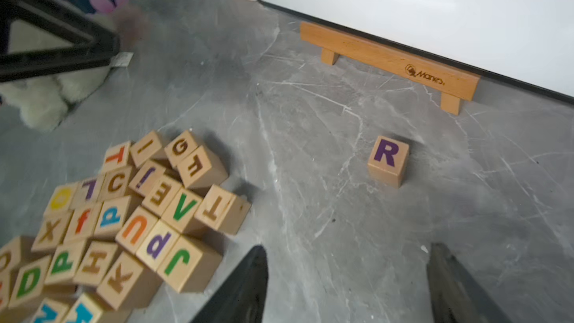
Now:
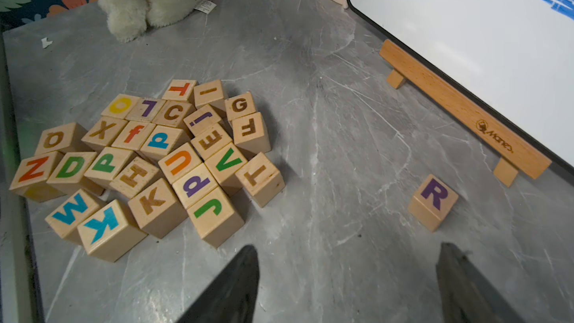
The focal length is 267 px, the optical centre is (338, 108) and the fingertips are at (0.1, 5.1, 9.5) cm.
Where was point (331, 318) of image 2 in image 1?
[326, 307]
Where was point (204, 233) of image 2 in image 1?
[180, 286]
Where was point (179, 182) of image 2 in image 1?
[142, 248]
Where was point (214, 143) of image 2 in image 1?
[165, 195]
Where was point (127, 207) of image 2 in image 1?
[97, 296]
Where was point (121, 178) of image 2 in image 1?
[83, 270]
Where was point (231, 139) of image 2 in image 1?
[181, 184]
